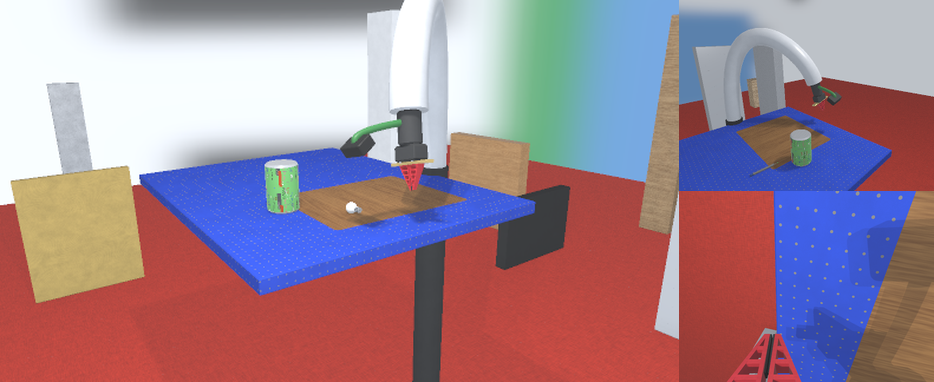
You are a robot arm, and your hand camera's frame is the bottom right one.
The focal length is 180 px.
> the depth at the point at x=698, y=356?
Seen from the camera, the point at x=698, y=356 lies at a depth of 2.180 m.
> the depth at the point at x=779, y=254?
Seen from the camera, the point at x=779, y=254 lies at a depth of 0.183 m.
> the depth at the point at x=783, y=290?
Seen from the camera, the point at x=783, y=290 lies at a depth of 0.205 m.
